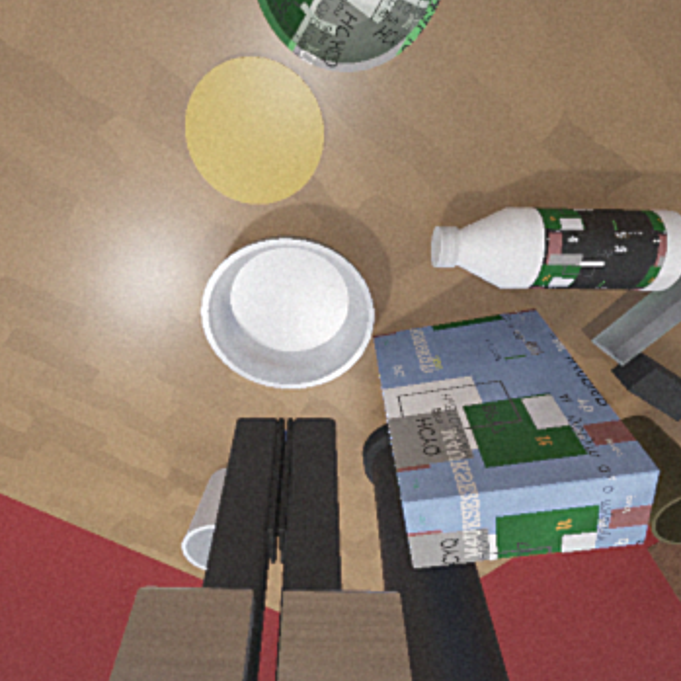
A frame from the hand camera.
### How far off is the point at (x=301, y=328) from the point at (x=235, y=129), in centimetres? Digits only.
17.0

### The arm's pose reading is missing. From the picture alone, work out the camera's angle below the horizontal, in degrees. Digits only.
58

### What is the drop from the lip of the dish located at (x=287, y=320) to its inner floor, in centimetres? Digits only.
3.0

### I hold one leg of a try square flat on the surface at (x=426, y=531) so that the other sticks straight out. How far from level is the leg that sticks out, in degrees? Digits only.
90

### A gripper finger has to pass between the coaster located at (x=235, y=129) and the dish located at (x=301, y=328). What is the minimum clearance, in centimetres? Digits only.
2.5

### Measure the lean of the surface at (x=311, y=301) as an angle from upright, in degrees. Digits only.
90

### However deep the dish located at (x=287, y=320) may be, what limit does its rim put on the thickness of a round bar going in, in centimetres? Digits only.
12.9

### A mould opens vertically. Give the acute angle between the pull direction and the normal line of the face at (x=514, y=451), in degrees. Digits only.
90

